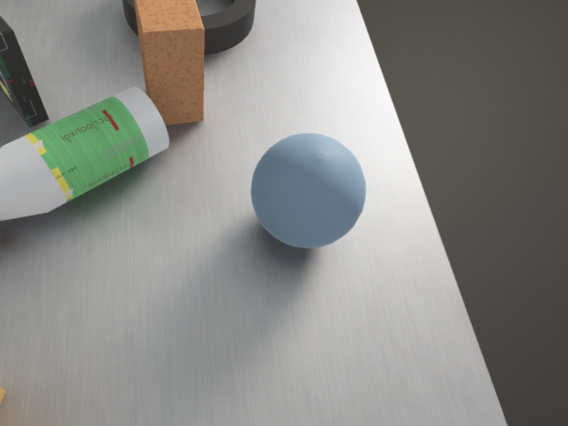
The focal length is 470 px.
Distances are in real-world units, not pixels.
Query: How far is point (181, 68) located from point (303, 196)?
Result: 11.5 centimetres
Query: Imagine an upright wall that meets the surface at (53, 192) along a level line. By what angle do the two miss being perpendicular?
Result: 74°
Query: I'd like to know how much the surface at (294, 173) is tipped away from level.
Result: 30°
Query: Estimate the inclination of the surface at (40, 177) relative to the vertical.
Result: 45°
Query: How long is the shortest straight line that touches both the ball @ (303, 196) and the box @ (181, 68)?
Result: 6.6 centimetres
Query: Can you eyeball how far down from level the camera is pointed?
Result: 58°
